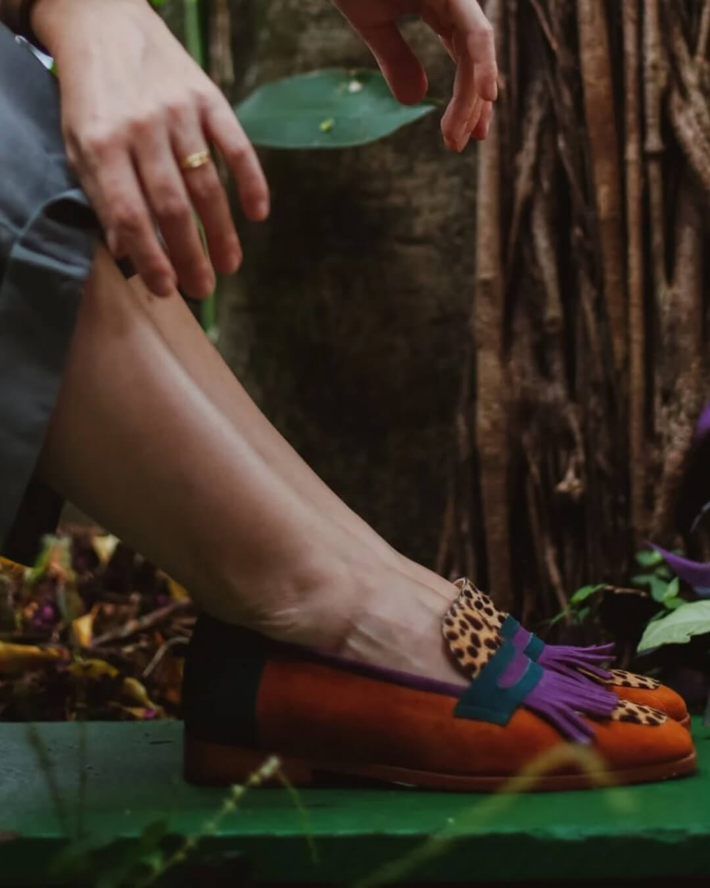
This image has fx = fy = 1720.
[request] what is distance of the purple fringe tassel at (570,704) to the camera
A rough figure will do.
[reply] roughly 88 cm
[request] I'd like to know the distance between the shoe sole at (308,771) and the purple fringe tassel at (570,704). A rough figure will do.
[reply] roughly 14 cm
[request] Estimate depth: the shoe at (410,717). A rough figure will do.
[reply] roughly 86 cm
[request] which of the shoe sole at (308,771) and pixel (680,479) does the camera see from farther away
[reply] pixel (680,479)
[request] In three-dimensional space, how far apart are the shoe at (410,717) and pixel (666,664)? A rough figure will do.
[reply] roughly 35 cm
